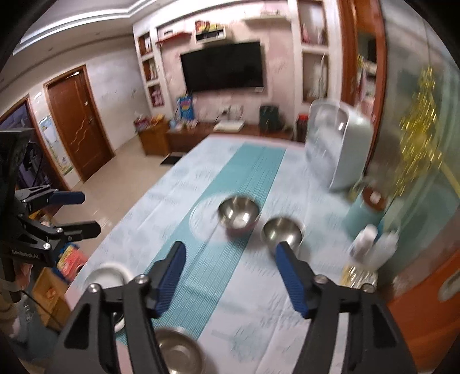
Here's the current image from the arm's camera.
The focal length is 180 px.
Out of the smaller round steel bowl @ <238, 213> and the teal canister @ <366, 211>, which one is the farther away?

Of the smaller round steel bowl @ <238, 213> and the teal canister @ <366, 211>, the more remote from the camera is the smaller round steel bowl.

Can the hand, opened 8 centimetres, get around the smaller round steel bowl @ <238, 213>?

No

Measure the straight-line distance from the smaller round steel bowl @ <238, 213> to the teal canister @ <366, 211>.

A straight line from the smaller round steel bowl @ <238, 213> to the teal canister @ <366, 211> would be 36.6 centimetres long.

